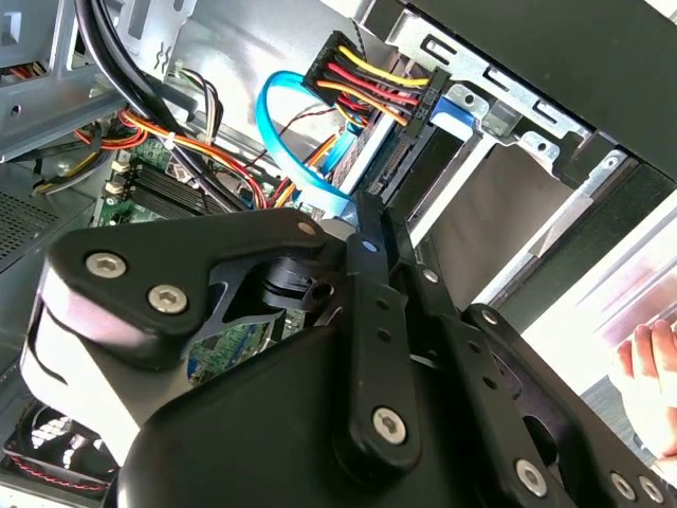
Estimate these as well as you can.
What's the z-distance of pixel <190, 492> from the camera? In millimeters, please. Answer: Depth: 50mm.
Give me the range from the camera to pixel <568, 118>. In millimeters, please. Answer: The camera is 148mm from pixel <568, 118>.
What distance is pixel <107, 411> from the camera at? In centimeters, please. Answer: Roughly 6.6cm.
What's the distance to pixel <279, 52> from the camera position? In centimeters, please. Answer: I'd estimate 29.7cm.
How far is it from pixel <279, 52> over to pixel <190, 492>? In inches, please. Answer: Just about 11.9in.
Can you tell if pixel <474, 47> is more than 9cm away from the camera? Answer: yes
